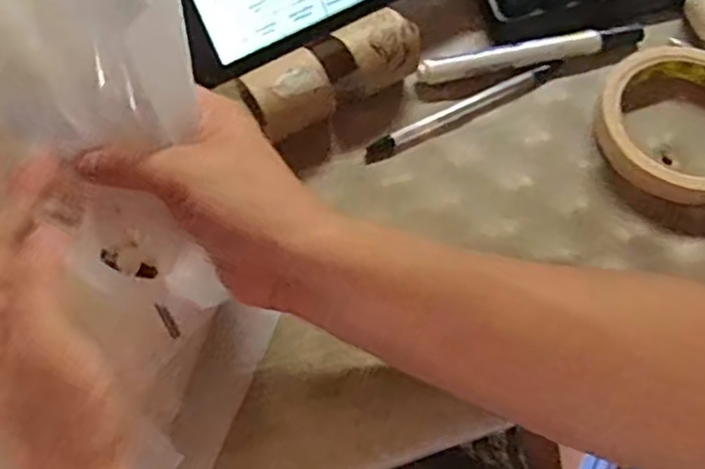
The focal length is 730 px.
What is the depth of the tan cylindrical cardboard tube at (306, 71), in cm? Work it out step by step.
Edge pixels: (250, 113), (420, 33)
Actual size across the line of sight ≈ 10.9 cm
Size in pixels = √((420 - 250)² + (113 - 33)²) = 188 px
Distance from the camera = focal length · actual size / size in pixels = 730 · 10.9 / 188 = 42.3 cm
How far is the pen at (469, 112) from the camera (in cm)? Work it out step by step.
Edge pixels: (364, 159), (559, 67)
Actual size across the line of sight ≈ 13.0 cm
Size in pixels = √((559 - 364)² + (159 - 67)²) = 216 px
Distance from the camera = focal length · actual size / size in pixels = 730 · 13.0 / 216 = 43.9 cm
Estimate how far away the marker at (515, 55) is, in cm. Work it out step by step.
Edge pixels: (416, 75), (644, 34)
Actual size across the line of sight ≈ 14.3 cm
Size in pixels = √((644 - 416)² + (75 - 34)²) = 232 px
Distance from the camera = focal length · actual size / size in pixels = 730 · 14.3 / 232 = 45.0 cm
